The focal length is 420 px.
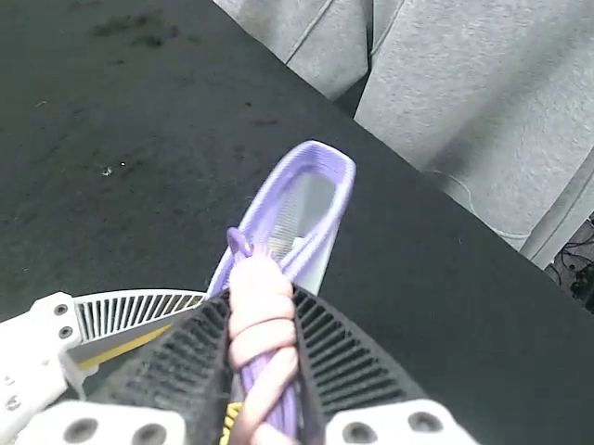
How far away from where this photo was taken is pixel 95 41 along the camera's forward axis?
508 millimetres

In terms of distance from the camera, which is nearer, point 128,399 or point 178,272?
point 128,399

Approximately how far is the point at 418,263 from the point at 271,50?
337 mm

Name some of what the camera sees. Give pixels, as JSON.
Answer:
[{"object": "purple pouch", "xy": [309, 197]}, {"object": "pink looped cord", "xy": [261, 320]}]

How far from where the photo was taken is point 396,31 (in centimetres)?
47.7

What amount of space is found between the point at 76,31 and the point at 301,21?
275 millimetres

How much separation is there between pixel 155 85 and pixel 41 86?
4.77 inches

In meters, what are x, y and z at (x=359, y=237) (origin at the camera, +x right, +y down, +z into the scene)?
(0.068, 0.020, 0.423)

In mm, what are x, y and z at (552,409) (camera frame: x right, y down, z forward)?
(228, 167, 367)

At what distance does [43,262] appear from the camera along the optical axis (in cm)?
37.2

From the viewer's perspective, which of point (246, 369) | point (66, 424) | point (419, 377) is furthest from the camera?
point (419, 377)

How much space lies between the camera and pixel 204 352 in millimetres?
98

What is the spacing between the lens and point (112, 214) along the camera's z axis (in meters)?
0.403

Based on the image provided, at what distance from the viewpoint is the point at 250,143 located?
462 mm

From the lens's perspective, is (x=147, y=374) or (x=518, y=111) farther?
(x=518, y=111)

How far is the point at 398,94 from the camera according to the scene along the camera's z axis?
1.701 ft

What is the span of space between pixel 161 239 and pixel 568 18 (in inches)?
17.59

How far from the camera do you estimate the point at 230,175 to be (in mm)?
440
